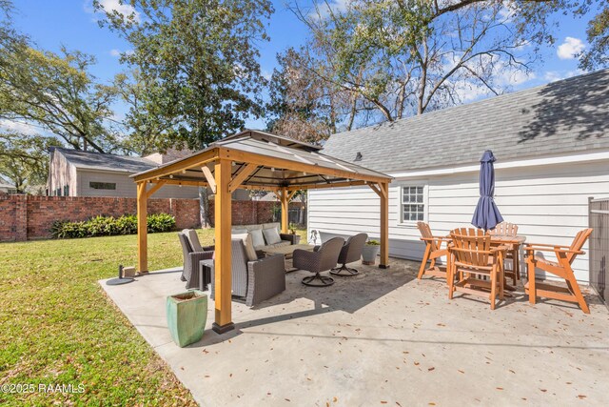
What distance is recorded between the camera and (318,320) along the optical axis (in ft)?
12.6

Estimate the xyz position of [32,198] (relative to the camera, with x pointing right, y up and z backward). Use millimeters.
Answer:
(-11344, 199, -11516)

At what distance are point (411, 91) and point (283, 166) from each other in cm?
1637

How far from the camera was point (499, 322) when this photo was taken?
3.77m

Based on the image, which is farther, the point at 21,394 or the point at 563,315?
the point at 563,315

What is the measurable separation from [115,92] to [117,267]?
77.1 feet

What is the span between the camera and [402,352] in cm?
304

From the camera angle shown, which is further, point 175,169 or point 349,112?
point 349,112

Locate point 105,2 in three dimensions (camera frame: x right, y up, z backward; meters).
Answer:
(-10.38, 10.45, -14.36)

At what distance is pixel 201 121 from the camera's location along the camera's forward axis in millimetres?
15906

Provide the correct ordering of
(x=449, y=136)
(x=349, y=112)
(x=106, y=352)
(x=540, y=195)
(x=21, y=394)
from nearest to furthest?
(x=21, y=394)
(x=106, y=352)
(x=540, y=195)
(x=449, y=136)
(x=349, y=112)

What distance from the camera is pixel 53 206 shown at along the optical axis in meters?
12.0

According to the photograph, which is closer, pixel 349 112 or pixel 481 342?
pixel 481 342

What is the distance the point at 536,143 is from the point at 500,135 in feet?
2.94

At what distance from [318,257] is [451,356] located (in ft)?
8.58

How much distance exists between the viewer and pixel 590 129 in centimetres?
554

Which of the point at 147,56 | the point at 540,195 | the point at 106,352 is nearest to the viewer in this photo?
the point at 106,352

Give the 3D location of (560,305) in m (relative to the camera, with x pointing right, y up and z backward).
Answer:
(4.03, -1.60, -4.33)

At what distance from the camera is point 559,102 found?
264 inches

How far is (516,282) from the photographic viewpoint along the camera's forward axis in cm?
532

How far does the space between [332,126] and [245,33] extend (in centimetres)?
767

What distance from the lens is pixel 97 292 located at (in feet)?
16.7

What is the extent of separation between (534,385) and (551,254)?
4.66m
